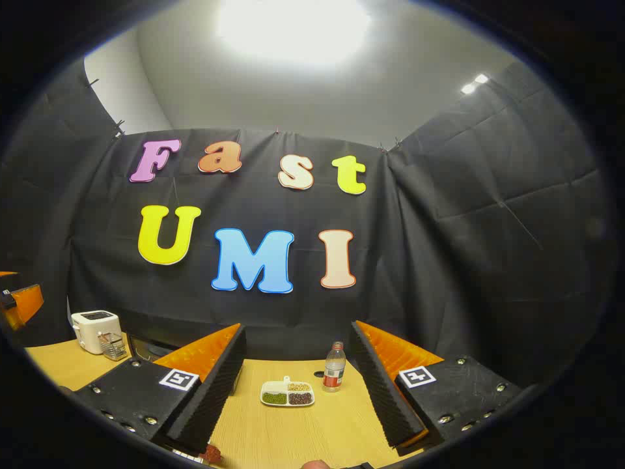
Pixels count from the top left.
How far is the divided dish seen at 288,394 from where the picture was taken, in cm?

43.1

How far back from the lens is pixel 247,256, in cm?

84.0

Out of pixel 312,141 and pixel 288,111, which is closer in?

pixel 312,141

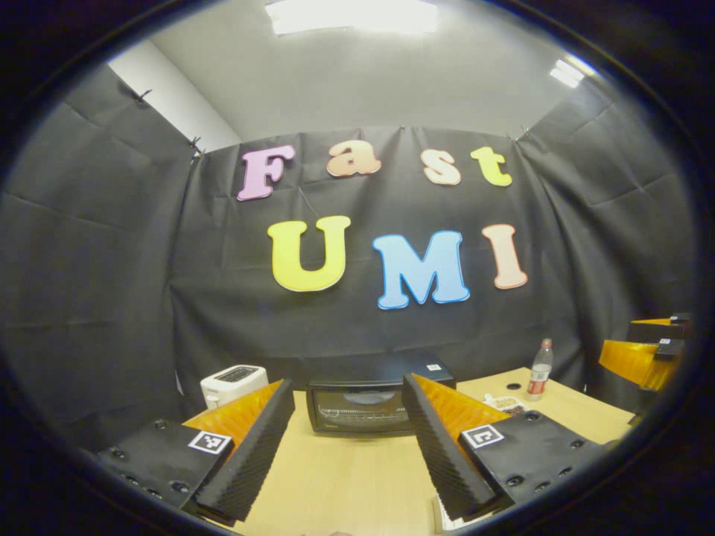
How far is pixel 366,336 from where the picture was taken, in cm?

86.8

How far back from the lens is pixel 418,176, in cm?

102.2

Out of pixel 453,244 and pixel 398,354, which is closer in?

pixel 398,354

